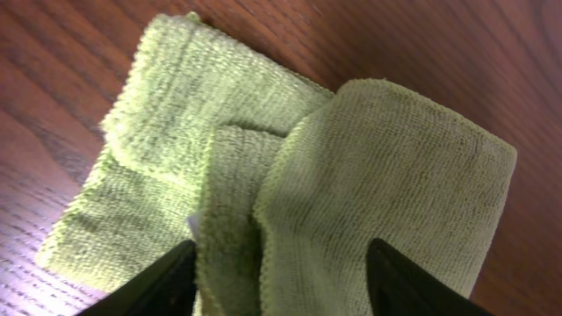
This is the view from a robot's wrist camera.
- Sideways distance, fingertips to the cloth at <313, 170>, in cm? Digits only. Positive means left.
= -1.4
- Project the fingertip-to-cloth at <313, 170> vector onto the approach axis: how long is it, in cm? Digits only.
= 3.0
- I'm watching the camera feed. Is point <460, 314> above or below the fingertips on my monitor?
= below
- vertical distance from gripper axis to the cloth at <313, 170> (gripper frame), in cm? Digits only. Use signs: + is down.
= -1.9
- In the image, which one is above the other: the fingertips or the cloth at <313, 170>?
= the cloth at <313, 170>
